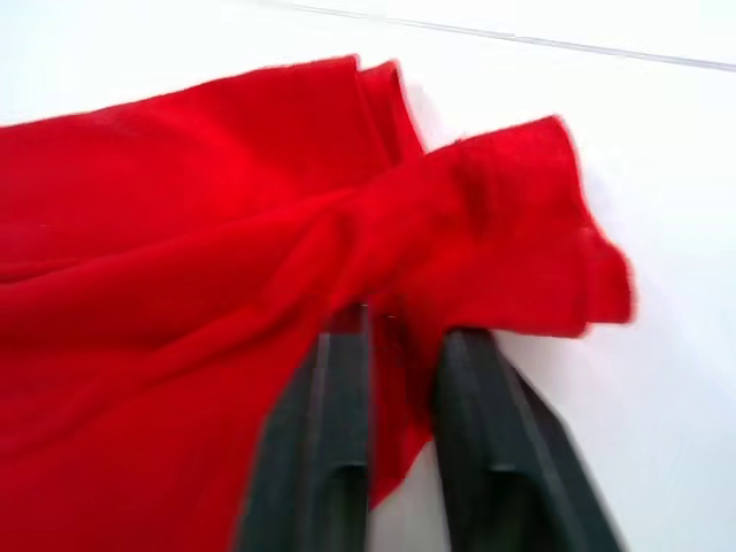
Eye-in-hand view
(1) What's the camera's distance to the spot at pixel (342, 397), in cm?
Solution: 6.3
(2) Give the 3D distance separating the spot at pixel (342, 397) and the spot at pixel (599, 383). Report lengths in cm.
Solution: 6.0
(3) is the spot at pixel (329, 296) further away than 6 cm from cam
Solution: yep
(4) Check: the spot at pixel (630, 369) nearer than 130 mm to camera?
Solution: yep
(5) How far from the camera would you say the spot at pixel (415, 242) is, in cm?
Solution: 9.8
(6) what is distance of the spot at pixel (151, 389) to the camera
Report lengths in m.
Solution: 0.112
